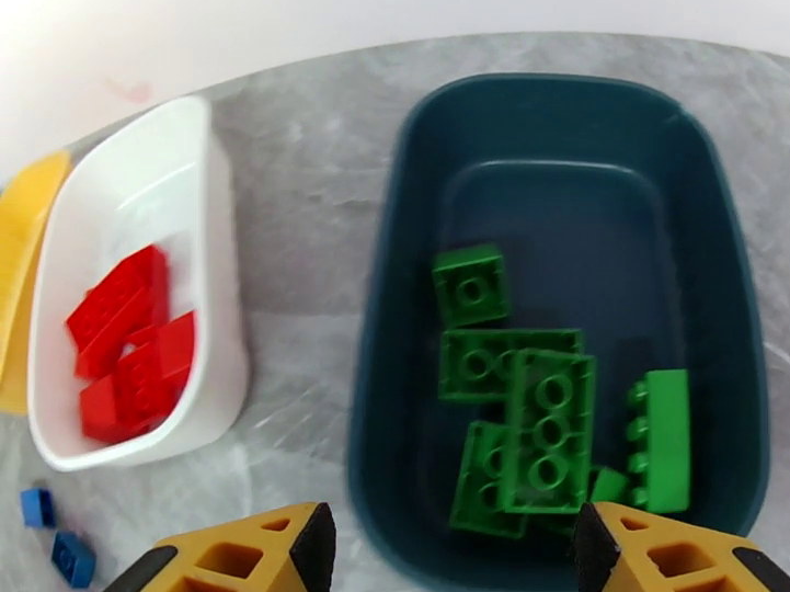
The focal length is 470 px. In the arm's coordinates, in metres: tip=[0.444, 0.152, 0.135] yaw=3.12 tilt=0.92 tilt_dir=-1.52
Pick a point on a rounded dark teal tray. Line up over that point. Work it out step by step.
Rounded dark teal tray: pixel (724, 235)
Going straight down, the gripper lands at: (481, 513)
Offset right in the image ≈ 0.121 m
Offset up in the image ≈ 0.110 m
Image right, in the arm's axes = (cos(yaw), sin(yaw)) = (cos(3.12), sin(3.12)) = (-1.000, 0.022)
Image up, in the arm's axes = (-sin(yaw), cos(yaw)) = (-0.022, -1.000)
Move = offset right × image right + offset up × image up = 0.121 × (-1.000, 0.022) + 0.110 × (-0.022, -1.000) = (-0.123, -0.107) m
Goal = tip + move = (0.444, 0.152) + (-0.123, -0.107) = (0.321, 0.045) m
Distance to move = √((-0.123)² + (-0.107)²) = 0.163 m
Lined up before the move (within 0.02 m)? 0.163 ≥ 0.02, so no
